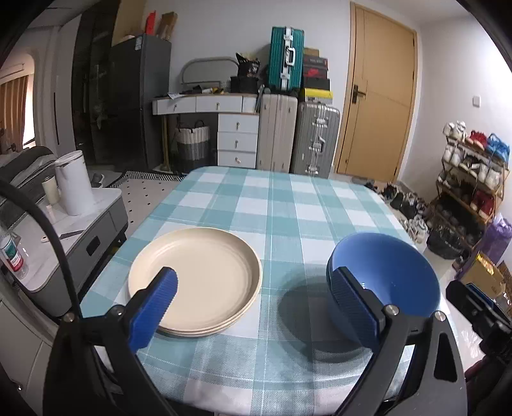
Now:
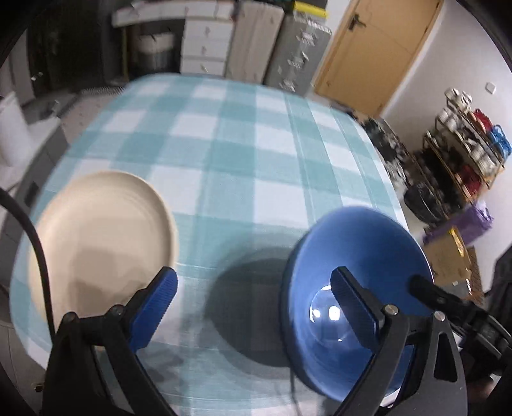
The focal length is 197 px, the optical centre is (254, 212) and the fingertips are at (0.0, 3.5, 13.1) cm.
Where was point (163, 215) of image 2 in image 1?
[249, 255]
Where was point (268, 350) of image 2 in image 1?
[325, 340]
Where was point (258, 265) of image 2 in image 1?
[310, 286]
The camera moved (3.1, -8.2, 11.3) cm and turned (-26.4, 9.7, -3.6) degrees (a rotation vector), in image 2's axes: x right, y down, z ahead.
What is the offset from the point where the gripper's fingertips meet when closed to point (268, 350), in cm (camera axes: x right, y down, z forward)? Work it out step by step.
In image 1: (325, 340)
Lens distortion: large, but it mostly cancels out here
With the camera's turn undone = (325, 340) rotated by (26.4, -9.7, 3.6) degrees = (277, 235)
Shift in y = 235 - 350 = -115 px
Pixels from centre = 235 - 212 = 23 px
Depth = (focal length * move down - pixels from centre * move ahead) / shift = (197 * (-8.2) - 23 * 11.3) / (-115) = (-1615.4 - 259.9) / (-115) = -1875.3 / (-115) = 16.3 cm
Right of the camera: about 1.4 cm
Down from the camera: about 14.0 cm
Offset = (right, down, depth) - fingertips = (1.4, 14.0, 16.3) - (0.0, 3.5, 13.1) = (1.4, 10.5, 3.2) cm
Between the fingers? no
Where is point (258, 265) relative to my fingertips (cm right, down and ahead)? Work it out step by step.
In image 1: (310, 286)
Lens distortion: too large to triangulate
Depth by eye: about 21.8 cm
Right of the camera = (x - centre x) * depth / focal length = (258 - 254) * 21.8 / 197 = 0.4 cm
Down from the camera = (y - centre y) * depth / focal length = (265 - 212) * 21.8 / 197 = 5.9 cm
Offset = (right, down, depth) - fingertips = (0.4, 5.9, 21.8) - (0.0, 3.5, 13.1) = (0.4, 2.4, 8.7) cm
Between the fingers? no
